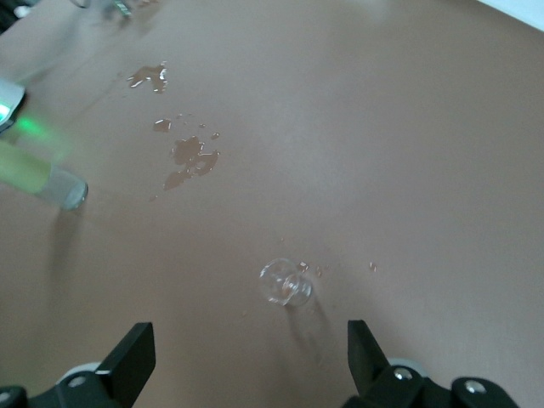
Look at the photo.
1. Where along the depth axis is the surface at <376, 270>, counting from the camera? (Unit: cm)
40.6
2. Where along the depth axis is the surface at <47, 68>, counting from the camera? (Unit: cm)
107.8
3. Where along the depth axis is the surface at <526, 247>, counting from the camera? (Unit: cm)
35.3
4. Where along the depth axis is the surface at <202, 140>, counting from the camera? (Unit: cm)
62.8
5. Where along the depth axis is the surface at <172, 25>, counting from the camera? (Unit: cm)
86.0
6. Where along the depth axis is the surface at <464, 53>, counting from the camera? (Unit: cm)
47.8
